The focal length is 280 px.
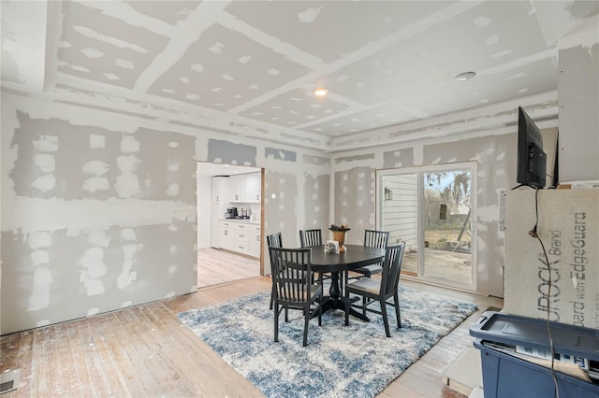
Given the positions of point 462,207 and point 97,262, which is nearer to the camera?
point 97,262

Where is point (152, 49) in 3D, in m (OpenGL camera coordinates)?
(-1.25, 1.27, -2.41)

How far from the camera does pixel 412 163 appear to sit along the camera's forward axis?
16.6 ft

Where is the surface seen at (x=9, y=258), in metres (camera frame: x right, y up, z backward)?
(-3.05, -0.63, -2.99)

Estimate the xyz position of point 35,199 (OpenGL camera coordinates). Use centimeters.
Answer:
(-291, -1, -312)

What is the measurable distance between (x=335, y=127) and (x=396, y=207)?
2.03 metres

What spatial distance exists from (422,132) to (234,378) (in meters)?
4.23

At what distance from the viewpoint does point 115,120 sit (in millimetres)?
3629

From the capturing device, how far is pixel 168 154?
161 inches

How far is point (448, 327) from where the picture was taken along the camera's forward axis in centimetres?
316

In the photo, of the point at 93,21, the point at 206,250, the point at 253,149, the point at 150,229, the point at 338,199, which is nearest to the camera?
the point at 93,21

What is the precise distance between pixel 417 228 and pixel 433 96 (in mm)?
2408

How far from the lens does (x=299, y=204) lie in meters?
5.92

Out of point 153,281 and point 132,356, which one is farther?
point 153,281

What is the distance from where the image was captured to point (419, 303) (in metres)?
3.87

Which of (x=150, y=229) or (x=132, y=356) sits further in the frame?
(x=150, y=229)

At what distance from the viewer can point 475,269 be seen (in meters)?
4.39

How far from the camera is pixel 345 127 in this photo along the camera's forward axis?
199 inches

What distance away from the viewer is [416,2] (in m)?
1.81

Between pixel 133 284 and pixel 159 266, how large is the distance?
0.38 m

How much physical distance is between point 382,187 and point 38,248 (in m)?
5.24

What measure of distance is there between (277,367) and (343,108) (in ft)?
10.6

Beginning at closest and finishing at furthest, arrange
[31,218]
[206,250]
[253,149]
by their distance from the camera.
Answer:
[31,218] → [253,149] → [206,250]
